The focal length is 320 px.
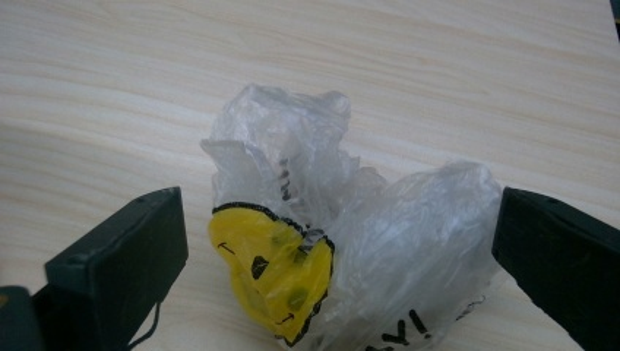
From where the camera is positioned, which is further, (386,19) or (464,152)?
(386,19)

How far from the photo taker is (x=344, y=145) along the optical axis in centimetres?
17.4

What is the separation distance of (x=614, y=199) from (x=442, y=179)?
0.134m

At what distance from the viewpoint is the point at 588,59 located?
20.9cm

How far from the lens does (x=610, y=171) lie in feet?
0.565

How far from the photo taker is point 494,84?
0.646ft

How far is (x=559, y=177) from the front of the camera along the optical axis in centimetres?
16.9

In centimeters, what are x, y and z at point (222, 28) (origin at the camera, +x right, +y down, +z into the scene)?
(-5.7, -9.9, 21.1)

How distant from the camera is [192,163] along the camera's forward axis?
0.547 ft

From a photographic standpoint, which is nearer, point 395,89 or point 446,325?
point 446,325

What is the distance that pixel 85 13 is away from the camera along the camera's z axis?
0.213m

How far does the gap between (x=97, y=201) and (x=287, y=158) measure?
11.1 centimetres

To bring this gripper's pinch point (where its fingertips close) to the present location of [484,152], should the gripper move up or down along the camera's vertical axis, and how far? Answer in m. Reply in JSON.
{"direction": "up", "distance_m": 0.021}

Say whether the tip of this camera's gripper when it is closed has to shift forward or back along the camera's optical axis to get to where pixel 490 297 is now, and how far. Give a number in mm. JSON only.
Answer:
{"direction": "forward", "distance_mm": 30}

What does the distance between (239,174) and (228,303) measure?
0.070 m

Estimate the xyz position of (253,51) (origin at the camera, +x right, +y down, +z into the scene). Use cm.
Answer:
(-3.5, -8.0, 20.2)

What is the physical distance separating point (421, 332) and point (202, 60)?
187mm

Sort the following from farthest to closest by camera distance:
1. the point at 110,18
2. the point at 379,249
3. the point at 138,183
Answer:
1. the point at 110,18
2. the point at 138,183
3. the point at 379,249

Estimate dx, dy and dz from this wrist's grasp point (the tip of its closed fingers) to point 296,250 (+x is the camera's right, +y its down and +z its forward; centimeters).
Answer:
(-1.3, 1.5, -1.2)

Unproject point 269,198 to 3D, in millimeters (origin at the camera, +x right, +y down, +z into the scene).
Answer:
(-11, 6, 93)

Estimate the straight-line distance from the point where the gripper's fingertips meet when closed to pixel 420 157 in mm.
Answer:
81

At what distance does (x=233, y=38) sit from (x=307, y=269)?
0.551ft

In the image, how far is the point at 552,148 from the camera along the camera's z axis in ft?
0.583

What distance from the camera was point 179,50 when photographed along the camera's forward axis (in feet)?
0.661

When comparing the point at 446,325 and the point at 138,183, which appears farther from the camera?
the point at 138,183

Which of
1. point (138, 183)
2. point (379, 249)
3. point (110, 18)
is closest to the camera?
point (379, 249)

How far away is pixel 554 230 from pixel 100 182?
18.5 centimetres
